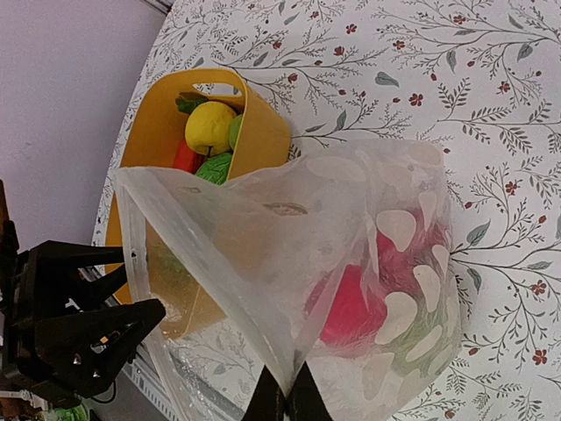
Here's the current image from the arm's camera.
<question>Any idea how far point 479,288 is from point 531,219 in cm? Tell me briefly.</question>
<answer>Roughly 8.9 cm.</answer>
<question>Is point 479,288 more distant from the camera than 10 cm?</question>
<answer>Yes</answer>
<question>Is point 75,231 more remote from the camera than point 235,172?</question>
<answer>Yes</answer>
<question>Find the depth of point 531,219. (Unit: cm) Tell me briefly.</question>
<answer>Roughly 22.7 cm from the viewpoint.</answer>
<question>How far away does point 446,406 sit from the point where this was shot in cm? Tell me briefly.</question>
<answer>The depth is 24.3 cm.</answer>
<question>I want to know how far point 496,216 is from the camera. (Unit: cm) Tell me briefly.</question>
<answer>About 24.7 cm.</answer>
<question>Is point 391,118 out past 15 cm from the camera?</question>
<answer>Yes</answer>
